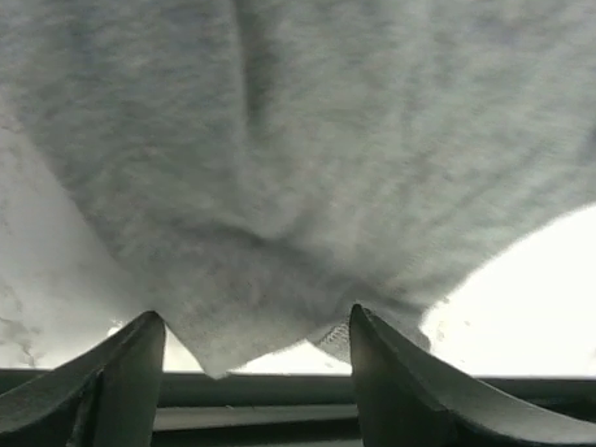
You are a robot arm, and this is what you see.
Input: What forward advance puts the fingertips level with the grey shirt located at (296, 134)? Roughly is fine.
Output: 3 cm.
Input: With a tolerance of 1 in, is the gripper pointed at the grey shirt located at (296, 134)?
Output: No.
